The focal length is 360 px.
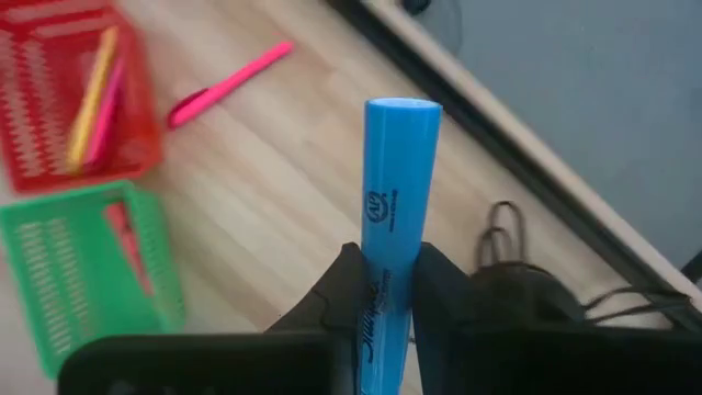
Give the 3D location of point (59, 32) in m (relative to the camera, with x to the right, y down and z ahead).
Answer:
(-0.255, -0.148, 0.311)

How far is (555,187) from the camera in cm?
32.5

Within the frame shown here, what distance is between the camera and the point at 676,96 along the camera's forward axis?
46.23 inches

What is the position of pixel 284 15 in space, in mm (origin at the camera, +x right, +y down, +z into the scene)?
(-58, -169, 325)

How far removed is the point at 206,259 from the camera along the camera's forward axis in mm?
346

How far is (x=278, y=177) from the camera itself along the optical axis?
1.110ft

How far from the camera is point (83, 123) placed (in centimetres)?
31.9

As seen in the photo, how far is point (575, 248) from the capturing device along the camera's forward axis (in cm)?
34.1

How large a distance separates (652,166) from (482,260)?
49.38 inches

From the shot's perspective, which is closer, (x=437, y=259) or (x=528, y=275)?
(x=437, y=259)

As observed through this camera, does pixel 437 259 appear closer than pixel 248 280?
Yes

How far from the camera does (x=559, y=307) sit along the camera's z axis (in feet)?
1.026

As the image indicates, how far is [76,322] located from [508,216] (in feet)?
1.374

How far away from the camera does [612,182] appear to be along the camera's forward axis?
47.23 inches

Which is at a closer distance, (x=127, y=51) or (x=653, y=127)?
(x=127, y=51)

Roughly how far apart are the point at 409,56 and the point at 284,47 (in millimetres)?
114

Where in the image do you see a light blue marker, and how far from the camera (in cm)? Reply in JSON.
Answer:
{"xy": [400, 198], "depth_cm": 8.4}

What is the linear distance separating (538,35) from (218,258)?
125.2cm
